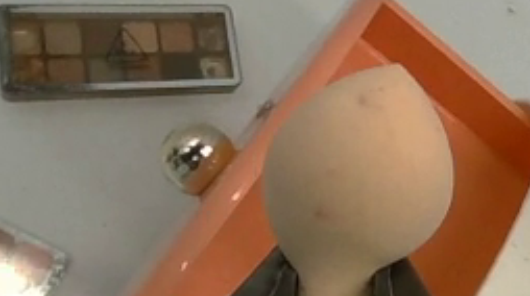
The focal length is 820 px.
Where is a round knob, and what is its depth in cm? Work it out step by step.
Position in the image: (199, 151)
Opposite edges: (169, 179), (219, 129)
Size in the image = sqrt((219 - 169)**2 + (179 - 129)**2) = 71 px
Real size ~ 2.2 cm
Distance = focal length * real size / size in the image = 820 * 2.2 / 71 = 25.4 cm
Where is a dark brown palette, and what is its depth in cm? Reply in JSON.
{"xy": [61, 51], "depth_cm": 44.4}
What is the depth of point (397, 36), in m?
0.31
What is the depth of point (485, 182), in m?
0.33
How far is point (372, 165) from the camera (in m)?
0.12
